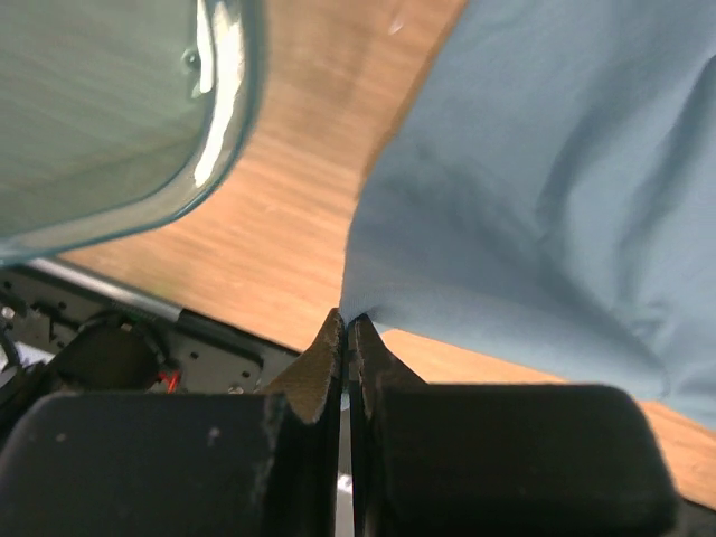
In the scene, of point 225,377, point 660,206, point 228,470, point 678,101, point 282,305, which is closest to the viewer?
point 228,470

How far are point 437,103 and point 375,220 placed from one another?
0.230 ft

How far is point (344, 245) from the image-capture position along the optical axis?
0.275 metres

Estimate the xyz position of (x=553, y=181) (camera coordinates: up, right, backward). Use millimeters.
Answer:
(48, 105, -237)

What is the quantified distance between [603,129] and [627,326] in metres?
0.127

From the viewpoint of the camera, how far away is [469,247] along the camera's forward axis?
0.252 metres

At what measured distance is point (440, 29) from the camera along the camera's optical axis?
0.696ft

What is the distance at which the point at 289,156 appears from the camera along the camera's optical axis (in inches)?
9.91

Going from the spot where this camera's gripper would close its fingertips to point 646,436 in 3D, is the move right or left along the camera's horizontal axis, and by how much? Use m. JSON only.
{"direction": "right", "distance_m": 0.025}

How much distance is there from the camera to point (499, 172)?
0.779ft

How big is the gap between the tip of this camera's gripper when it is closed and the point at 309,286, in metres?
0.147

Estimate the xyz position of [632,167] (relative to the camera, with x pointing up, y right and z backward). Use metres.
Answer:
(0.055, 0.145, -0.230)

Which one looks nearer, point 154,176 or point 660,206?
point 660,206

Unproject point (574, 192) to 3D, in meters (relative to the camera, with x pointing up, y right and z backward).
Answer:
(0.042, 0.117, -0.237)

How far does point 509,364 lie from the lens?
0.994 ft

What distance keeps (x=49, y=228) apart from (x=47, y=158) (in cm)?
9.8

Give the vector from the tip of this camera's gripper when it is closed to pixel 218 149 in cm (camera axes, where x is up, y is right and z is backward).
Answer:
(6.5, -5.1, -2.0)

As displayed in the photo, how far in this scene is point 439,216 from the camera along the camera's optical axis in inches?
9.73

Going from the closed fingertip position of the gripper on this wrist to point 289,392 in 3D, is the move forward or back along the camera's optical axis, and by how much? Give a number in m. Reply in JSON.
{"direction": "back", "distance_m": 0.066}

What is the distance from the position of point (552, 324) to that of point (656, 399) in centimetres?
10.3

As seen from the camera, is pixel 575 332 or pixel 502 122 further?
pixel 575 332

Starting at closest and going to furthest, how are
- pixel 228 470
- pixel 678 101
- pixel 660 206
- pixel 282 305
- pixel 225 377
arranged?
pixel 228 470
pixel 678 101
pixel 660 206
pixel 282 305
pixel 225 377

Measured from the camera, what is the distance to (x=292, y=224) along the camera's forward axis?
0.273 metres

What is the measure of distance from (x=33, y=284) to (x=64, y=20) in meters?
0.183

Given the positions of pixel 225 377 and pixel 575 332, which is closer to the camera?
pixel 575 332

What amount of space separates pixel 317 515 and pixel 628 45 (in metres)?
0.239

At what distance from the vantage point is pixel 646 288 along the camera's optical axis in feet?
0.855
